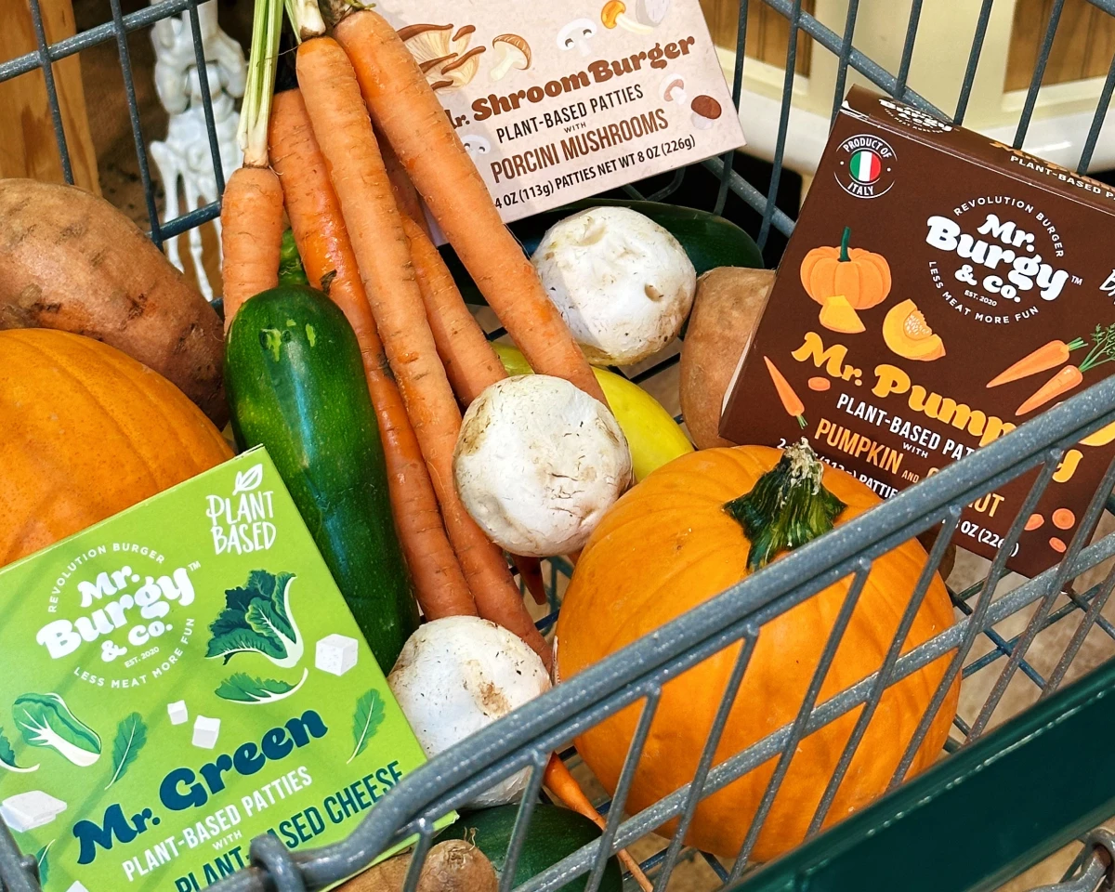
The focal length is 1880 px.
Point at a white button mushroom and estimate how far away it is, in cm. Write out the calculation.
Location: (465, 686)
Edge pixels: (440, 619), (507, 802)
Size in pixels = √((507 - 440)² + (802 - 619)²) = 195 px
Actual size ≈ 6.7 cm
Distance from the camera = focal length × actual size / size in pixels = 1880 × 6.7 / 195 = 64.6 cm
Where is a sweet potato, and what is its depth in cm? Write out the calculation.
Location: (717, 345)
Edge pixels: (692, 440), (740, 268)
Size in pixels = √((740 - 692)² + (440 - 268)²) = 179 px
Actual size ≈ 7.2 cm
Distance from the camera = focal length × actual size / size in pixels = 1880 × 7.2 / 179 = 75.6 cm
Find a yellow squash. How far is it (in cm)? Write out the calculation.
Location: (630, 414)
Edge pixels: (494, 344), (690, 451)
Size in pixels = √((690 - 494)² + (451 - 344)²) = 223 px
Actual size ≈ 9.1 cm
Distance from the camera = focal length × actual size / size in pixels = 1880 × 9.1 / 223 = 76.7 cm
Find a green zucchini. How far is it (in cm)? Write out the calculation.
Location: (324, 450)
Edge pixels: (264, 292), (398, 653)
Size in pixels = √((398 - 264)² + (653 - 292)²) = 385 px
Actual size ≈ 13.8 cm
Distance from the camera = focal length × actual size / size in pixels = 1880 × 13.8 / 385 = 67.4 cm
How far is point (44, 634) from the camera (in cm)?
57.5
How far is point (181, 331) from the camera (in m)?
0.717
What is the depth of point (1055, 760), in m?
0.505
